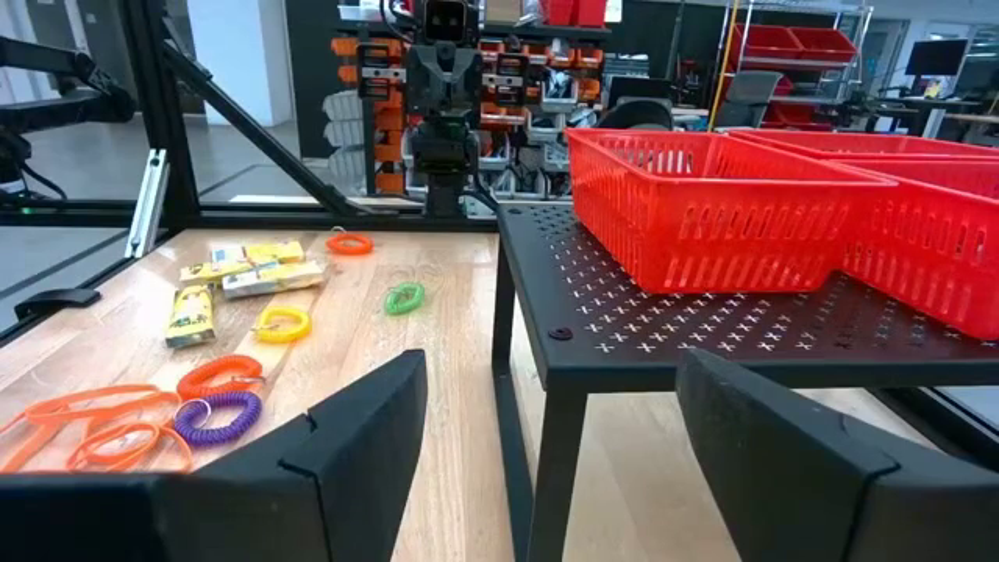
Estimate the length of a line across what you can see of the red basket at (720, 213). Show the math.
True span: about 14.5 cm
Opposite edges: (577, 209), (852, 218)
Apparent span = sqrt((852 - 577)^2 + (218 - 209)^2) = 275 px
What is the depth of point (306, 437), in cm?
6.6
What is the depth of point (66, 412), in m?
0.335
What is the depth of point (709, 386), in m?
0.091
